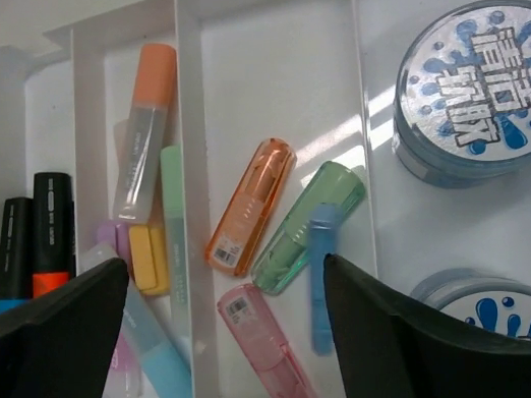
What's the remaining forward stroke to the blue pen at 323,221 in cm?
6.1
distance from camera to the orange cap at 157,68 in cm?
26.1
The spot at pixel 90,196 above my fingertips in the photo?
yes
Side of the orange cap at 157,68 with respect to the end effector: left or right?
left
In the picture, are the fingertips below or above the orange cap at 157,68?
below
